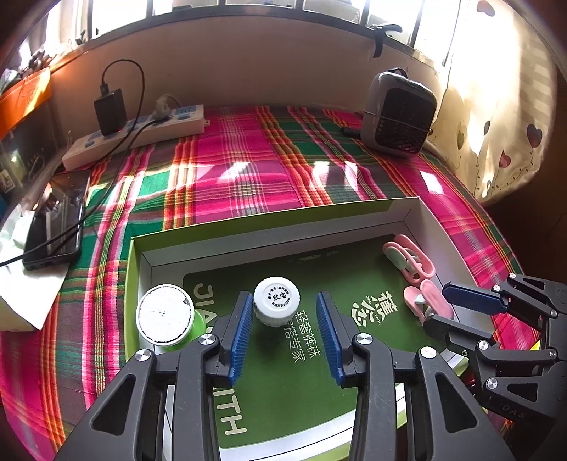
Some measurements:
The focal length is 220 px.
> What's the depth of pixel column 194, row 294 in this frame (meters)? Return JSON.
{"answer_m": 0.135}
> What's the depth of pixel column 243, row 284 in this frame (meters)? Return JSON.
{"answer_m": 0.145}
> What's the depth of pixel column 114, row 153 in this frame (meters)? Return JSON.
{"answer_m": 0.235}
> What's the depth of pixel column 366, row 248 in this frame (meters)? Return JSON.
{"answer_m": 0.177}
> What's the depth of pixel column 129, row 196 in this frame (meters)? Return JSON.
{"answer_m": 0.185}
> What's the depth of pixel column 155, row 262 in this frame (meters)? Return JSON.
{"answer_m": 0.138}
